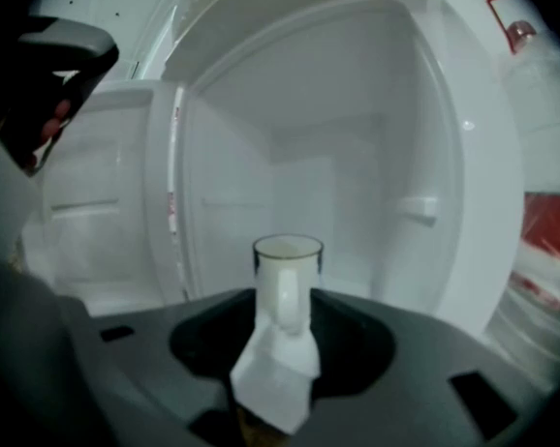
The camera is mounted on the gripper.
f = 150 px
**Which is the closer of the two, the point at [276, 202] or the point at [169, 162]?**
The point at [169, 162].

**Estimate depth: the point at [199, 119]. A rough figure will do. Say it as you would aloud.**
Fifteen centimetres.

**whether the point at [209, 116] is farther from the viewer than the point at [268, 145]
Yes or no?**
No.

